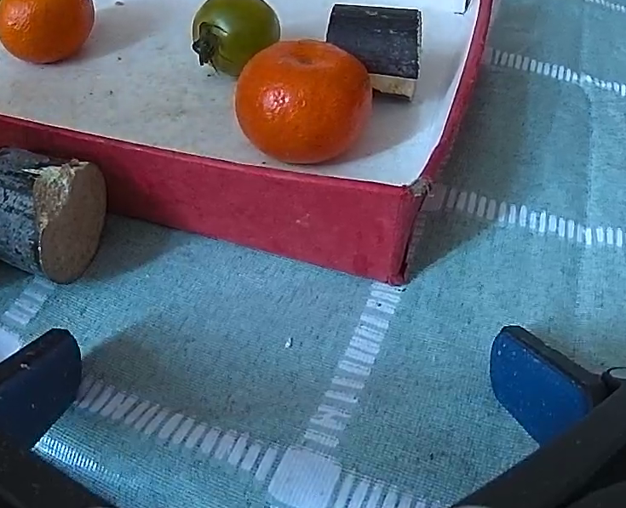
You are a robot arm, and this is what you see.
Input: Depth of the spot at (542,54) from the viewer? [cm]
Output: Estimated at 27.1cm.
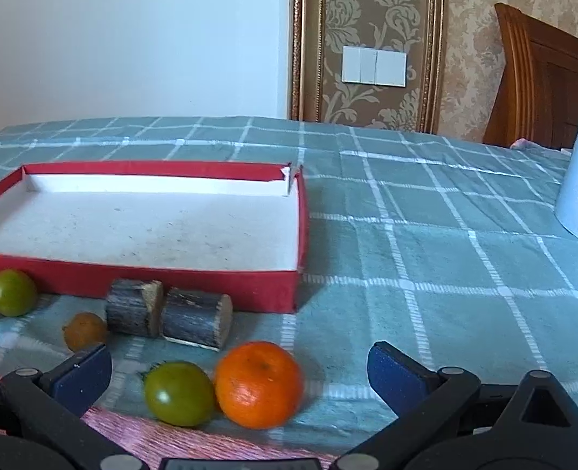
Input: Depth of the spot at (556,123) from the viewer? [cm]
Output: Estimated at 102.2cm.
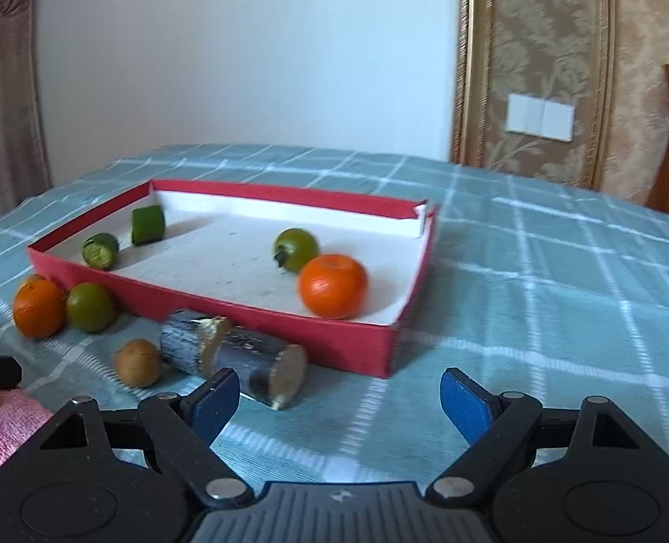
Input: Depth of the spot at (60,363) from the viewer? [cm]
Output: Estimated at 19.2cm.
